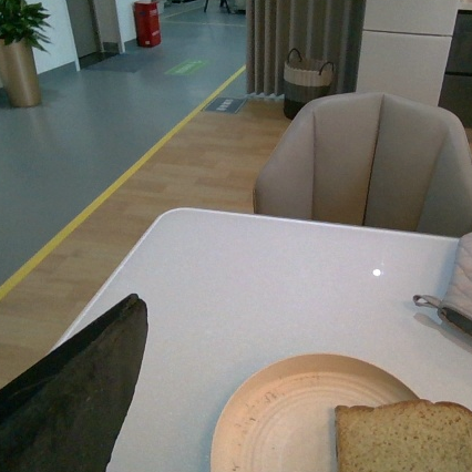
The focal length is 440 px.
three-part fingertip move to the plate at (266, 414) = Left by 2.9 centimetres, down by 33.2 centimetres, forward by 21.6 centimetres.
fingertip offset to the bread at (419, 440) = Right by 11.2 centimetres, down by 30.4 centimetres, forward by 16.8 centimetres.
